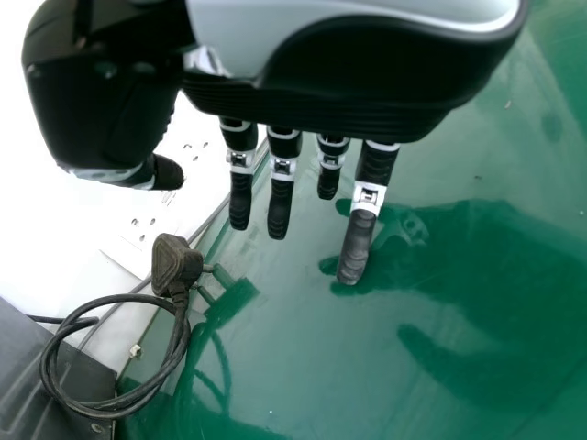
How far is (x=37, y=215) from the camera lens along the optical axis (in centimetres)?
24.4

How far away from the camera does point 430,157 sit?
0.13 metres

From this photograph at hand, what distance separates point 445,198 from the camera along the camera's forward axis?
4.41 inches

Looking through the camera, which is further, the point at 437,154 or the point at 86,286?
the point at 86,286

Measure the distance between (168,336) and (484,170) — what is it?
22.1 centimetres

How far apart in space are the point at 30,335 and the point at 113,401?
0.10 metres

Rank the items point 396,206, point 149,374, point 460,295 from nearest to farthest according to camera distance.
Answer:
point 460,295 < point 396,206 < point 149,374

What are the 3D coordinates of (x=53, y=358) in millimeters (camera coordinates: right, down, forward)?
(-152, 83, 151)

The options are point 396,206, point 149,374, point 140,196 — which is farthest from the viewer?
point 140,196

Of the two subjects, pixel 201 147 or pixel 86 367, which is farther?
pixel 201 147

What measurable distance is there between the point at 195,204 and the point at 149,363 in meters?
0.17

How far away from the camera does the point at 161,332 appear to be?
232 mm

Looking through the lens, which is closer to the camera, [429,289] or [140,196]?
[429,289]

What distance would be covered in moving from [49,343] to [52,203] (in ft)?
0.53

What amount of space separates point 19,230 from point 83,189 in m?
0.07

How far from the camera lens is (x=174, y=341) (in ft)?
0.58

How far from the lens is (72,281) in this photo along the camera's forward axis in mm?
251

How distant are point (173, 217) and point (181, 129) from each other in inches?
4.95

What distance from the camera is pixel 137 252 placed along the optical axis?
28.5cm

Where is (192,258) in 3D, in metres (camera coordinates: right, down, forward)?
(-0.082, 0.028, 0.212)

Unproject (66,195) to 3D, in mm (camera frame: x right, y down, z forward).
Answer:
(-234, -18, 268)

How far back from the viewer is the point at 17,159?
0.784 ft

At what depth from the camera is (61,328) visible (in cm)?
16.3
